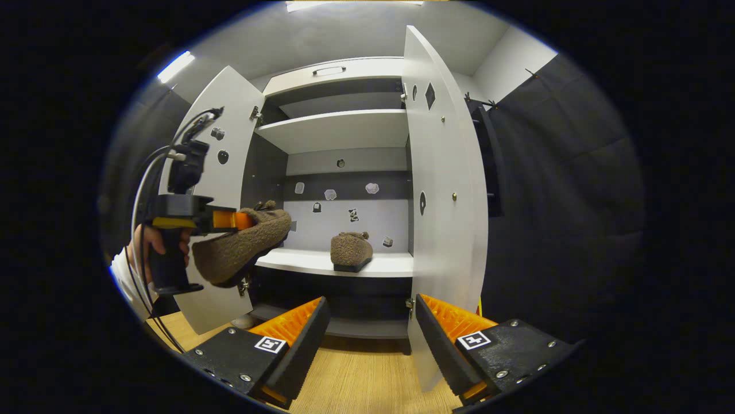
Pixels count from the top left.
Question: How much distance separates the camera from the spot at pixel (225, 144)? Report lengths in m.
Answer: 0.370 m

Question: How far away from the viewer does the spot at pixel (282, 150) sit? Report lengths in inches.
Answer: 27.0 in

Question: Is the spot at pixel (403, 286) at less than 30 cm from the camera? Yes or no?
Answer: no

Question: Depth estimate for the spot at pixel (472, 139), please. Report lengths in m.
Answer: 0.132 m

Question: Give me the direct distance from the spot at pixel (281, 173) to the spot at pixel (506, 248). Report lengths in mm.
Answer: 1218 mm

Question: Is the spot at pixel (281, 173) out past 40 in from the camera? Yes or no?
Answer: no

